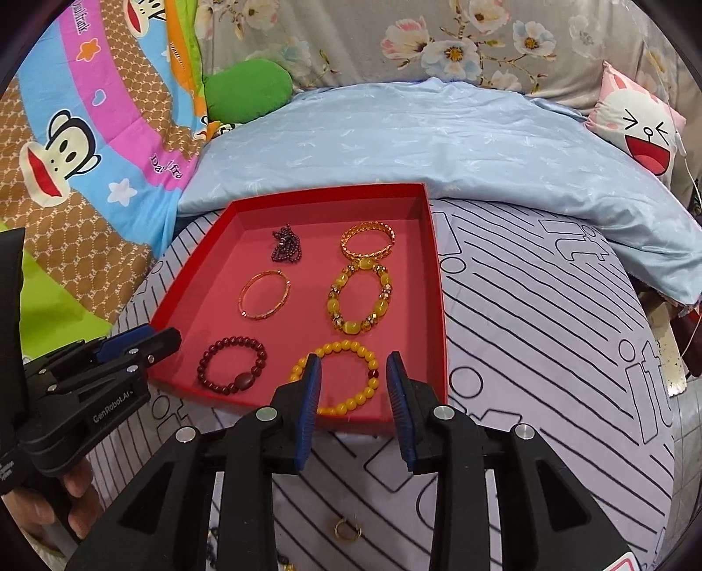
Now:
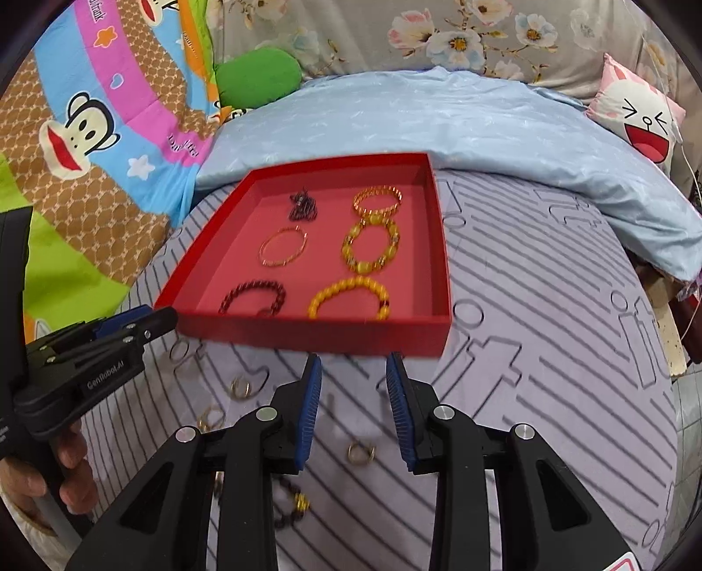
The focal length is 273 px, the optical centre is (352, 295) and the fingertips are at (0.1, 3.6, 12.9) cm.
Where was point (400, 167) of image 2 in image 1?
[394, 199]
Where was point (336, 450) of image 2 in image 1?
[322, 526]
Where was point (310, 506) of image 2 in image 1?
out of view
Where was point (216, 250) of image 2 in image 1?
[196, 292]
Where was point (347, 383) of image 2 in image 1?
[333, 463]
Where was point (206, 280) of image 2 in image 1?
[186, 328]
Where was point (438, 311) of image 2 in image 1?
[434, 377]
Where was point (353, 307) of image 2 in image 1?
[339, 379]
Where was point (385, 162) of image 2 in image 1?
[377, 194]
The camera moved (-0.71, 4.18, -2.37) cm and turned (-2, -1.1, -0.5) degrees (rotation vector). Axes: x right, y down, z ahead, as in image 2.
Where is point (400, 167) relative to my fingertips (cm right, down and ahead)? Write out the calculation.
Match in image 1: (394, 199)
Lens distortion: too large to triangulate
Depth ≈ 30.2 cm
Right of the camera ≈ 5.9 cm
Down from the camera ≈ -15.6 cm
From the fingertips = (right, down, depth) - fingertips = (5.9, -15.6, 30.2) - (0.1, 3.6, 12.9) = (5.8, -19.2, 17.3) cm
Between the fingers? no
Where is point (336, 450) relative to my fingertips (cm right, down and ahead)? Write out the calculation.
Match in image 1: (322, 526)
Lens distortion: too large to triangulate
Depth ≈ 15.5 cm
Right of the camera ≈ -1.0 cm
Down from the camera ≈ 10.0 cm
From the fingertips = (right, down, depth) - fingertips = (-1.0, 10.0, 15.5) - (0.1, 3.6, 12.9) = (-1.1, 6.4, 2.6) cm
Between the fingers? no
